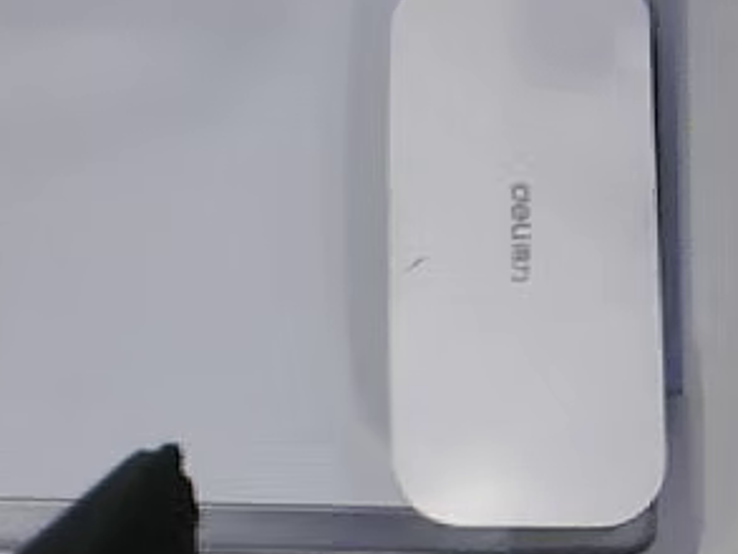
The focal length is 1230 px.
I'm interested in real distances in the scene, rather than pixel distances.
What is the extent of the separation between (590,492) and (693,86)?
4.44 inches

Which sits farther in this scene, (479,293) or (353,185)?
(353,185)

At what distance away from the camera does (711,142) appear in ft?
1.02

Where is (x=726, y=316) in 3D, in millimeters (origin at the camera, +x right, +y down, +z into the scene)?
(91, 10, 306)

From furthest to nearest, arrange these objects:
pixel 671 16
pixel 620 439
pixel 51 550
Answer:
pixel 671 16
pixel 620 439
pixel 51 550

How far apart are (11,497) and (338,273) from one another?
0.323ft

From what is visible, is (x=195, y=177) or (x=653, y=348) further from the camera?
(x=195, y=177)

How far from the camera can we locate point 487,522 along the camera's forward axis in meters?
0.27

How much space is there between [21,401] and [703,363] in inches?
6.82

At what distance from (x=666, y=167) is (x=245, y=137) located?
10.9 cm

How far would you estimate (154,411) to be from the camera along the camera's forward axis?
0.32 m

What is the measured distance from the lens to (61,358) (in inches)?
12.82

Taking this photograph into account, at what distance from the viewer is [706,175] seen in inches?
12.24

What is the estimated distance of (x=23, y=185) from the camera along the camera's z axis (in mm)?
332

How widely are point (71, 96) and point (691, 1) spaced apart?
0.16 metres

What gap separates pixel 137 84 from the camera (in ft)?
1.09

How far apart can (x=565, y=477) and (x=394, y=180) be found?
0.255ft

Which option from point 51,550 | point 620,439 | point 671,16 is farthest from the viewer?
point 671,16

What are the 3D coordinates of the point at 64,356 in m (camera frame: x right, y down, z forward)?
(-0.077, 0.020, 0.326)

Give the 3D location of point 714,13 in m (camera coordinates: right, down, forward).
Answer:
(0.090, -0.069, 0.316)

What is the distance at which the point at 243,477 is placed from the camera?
12.40 inches

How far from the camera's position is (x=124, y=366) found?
323 mm

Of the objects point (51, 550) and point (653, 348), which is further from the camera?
point (653, 348)
